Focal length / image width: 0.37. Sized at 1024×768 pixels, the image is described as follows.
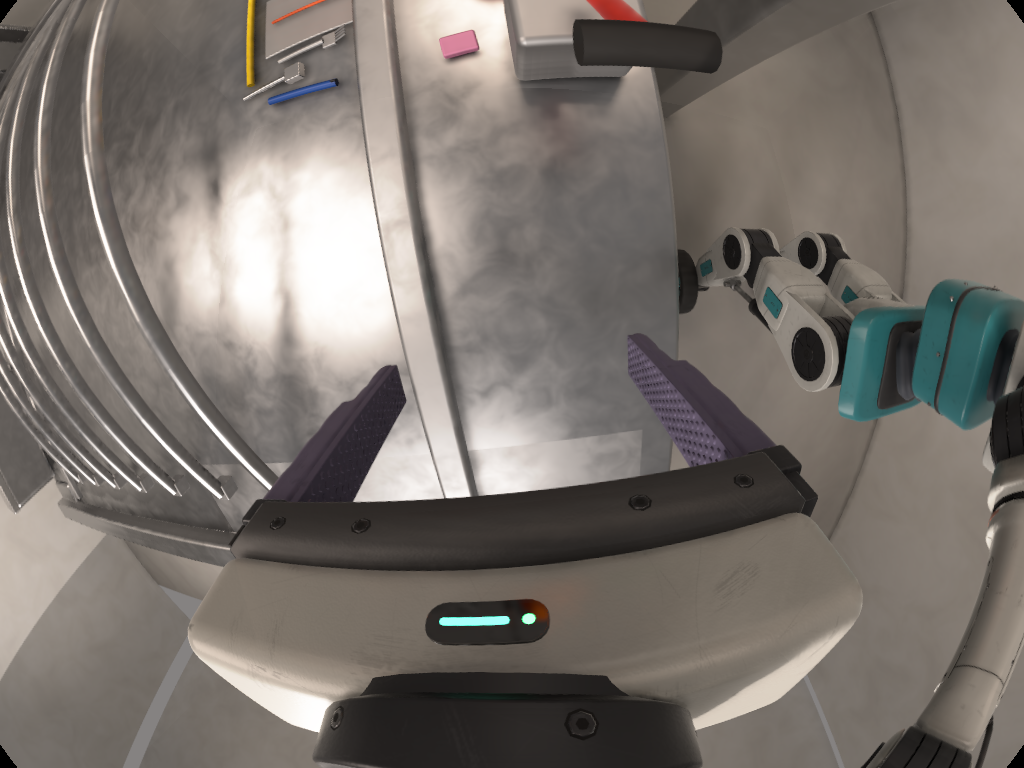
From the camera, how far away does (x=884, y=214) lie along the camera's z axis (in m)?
0.99

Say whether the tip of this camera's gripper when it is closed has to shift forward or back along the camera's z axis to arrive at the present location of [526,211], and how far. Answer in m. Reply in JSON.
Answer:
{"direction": "forward", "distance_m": 0.278}

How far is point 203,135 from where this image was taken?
404mm

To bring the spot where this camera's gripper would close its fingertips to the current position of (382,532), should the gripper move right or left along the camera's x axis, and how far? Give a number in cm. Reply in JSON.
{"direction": "left", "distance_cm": 2.7}

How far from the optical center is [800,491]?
2.88 inches

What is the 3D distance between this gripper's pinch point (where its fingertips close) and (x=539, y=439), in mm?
440

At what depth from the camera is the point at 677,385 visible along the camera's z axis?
136mm

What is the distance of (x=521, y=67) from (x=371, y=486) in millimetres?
738

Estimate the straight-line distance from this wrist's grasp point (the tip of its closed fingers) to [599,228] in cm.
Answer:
37.6

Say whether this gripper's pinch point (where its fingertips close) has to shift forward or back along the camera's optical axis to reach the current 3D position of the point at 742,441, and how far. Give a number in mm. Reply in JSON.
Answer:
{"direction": "back", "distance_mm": 112}

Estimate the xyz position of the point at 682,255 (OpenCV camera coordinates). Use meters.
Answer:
(0.512, -0.386, 1.010)

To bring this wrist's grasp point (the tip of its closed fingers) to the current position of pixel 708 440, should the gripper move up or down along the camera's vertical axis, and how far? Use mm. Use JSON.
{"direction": "down", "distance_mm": 26}

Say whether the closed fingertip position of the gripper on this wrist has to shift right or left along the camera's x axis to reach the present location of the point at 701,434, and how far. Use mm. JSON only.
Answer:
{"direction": "right", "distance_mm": 62}

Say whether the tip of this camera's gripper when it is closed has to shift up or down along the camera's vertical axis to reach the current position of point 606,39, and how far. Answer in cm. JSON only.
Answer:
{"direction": "up", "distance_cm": 20.9}

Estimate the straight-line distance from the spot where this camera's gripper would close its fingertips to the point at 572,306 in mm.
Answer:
360

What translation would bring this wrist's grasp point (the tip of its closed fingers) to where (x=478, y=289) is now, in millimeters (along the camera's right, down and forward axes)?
(-49, -128, 325)

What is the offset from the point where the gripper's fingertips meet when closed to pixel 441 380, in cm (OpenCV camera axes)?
(-10.6, 0.3, 35.1)

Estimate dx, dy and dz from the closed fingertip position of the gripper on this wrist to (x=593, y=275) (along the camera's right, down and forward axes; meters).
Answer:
(0.117, -0.148, 0.314)

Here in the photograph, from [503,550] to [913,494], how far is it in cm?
240.3

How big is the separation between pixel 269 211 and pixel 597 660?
0.67m
